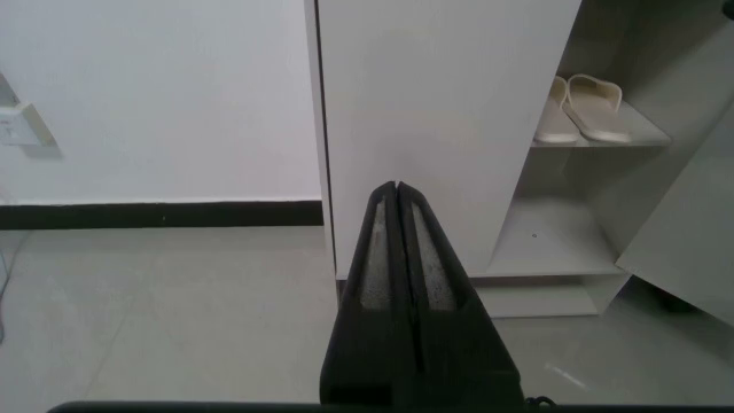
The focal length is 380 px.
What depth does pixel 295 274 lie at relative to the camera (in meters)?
0.705

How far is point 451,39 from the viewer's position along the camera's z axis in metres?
0.323

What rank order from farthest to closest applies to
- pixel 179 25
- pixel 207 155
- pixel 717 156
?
pixel 207 155 → pixel 179 25 → pixel 717 156

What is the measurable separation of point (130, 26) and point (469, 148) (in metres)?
0.508

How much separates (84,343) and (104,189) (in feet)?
0.937

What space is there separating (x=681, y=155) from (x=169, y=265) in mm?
825

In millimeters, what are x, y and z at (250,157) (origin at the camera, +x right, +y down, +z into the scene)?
(-209, -99, 688)

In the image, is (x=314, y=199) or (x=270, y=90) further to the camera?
(x=314, y=199)

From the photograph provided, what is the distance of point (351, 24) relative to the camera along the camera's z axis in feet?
1.013

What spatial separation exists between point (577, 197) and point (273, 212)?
576mm

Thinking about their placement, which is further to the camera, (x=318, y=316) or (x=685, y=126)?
(x=318, y=316)

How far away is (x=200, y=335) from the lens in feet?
2.033

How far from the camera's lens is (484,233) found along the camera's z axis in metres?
0.495

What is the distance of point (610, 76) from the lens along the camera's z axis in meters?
0.595

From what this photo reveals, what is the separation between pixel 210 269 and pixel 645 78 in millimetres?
771

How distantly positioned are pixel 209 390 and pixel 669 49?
2.585 feet

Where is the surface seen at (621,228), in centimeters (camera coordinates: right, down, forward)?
(39.1, 2.5, 57.2)

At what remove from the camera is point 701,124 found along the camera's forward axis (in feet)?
1.425

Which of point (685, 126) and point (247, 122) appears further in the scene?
point (247, 122)

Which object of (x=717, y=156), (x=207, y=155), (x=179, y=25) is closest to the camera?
(x=717, y=156)

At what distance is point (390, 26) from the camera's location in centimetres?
31.3

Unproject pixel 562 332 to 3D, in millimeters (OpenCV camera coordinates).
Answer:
(333, 202, 634)

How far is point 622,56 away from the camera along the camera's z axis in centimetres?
57.2
